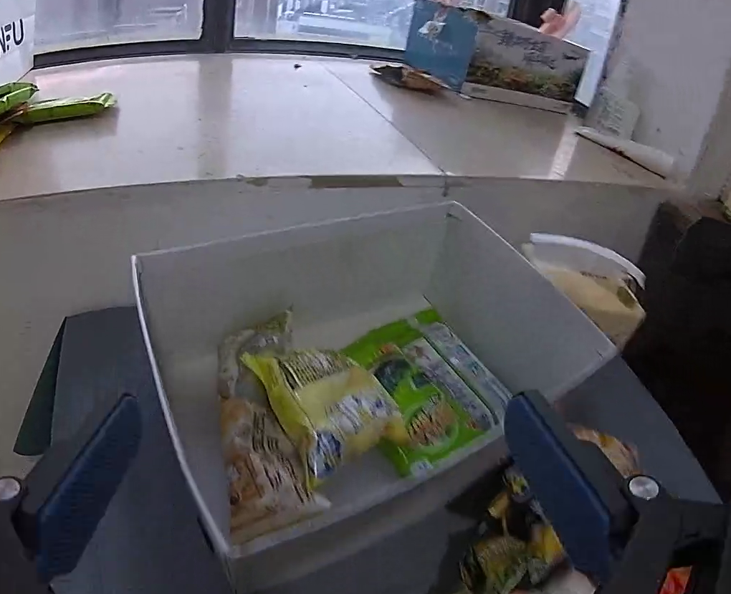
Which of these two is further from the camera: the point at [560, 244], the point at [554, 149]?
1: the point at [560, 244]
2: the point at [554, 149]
2: the point at [554, 149]
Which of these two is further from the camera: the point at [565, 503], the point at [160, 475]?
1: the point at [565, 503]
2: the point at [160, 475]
2: the point at [160, 475]
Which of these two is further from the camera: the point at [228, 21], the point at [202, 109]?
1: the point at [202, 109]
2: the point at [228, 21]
2: the point at [228, 21]
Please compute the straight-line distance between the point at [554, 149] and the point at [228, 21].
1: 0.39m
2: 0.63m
2: 0.63m
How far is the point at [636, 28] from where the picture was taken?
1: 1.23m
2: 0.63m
2: 0.63m
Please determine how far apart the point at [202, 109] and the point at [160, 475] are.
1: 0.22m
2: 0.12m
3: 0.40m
3: 0.40m
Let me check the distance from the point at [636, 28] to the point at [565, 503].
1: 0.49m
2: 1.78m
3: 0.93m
3: 0.93m
